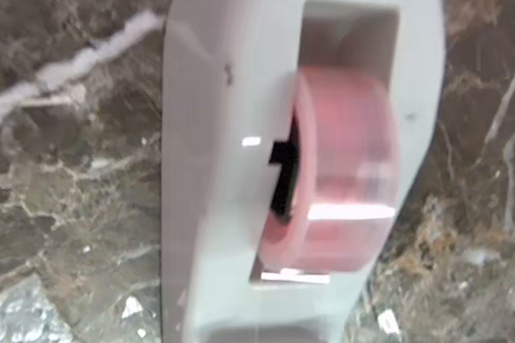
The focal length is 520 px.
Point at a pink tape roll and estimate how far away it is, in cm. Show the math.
Position in the image: (328, 235)
Edges: (318, 273), (361, 73)
Apparent size = √((361 - 318)² + (273 - 73)²) = 205 px
True size ≈ 4.3 cm
Distance from the camera = focal length · true size / apparent size = 520 · 4.3 / 205 = 10.9 cm
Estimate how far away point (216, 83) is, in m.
0.112
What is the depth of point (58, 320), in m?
0.159
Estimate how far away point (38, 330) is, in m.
0.158
